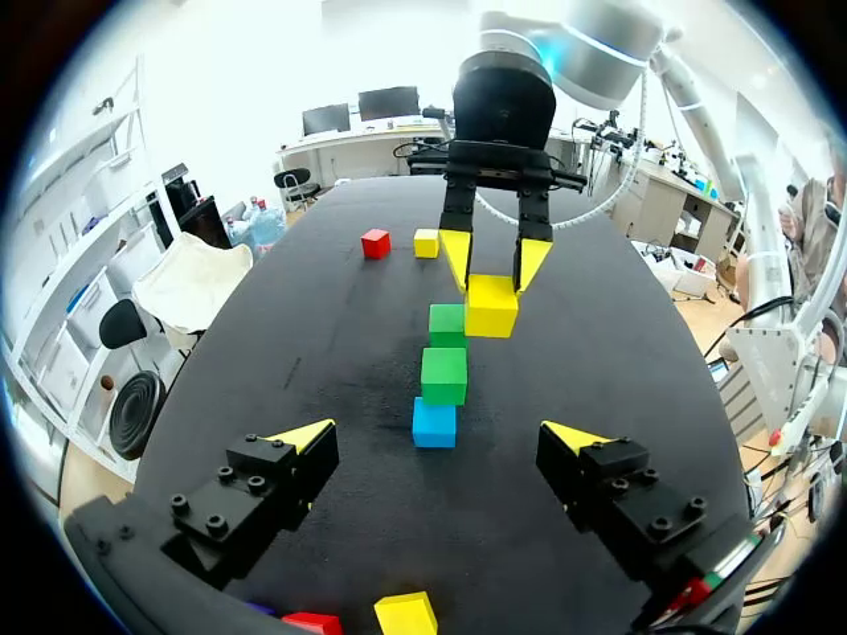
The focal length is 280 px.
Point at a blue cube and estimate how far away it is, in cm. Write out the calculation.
Pixel: (433, 425)
Endpoints: (413, 422), (455, 422)
Size in the image = 455 - 413 = 42 px
Real size: about 3.0 cm
Distance = focal length * real size / size in the image = 280 * 3.0 / 42 = 20.0 cm
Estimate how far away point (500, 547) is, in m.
0.14
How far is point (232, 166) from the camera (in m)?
1.67
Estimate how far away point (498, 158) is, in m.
0.17
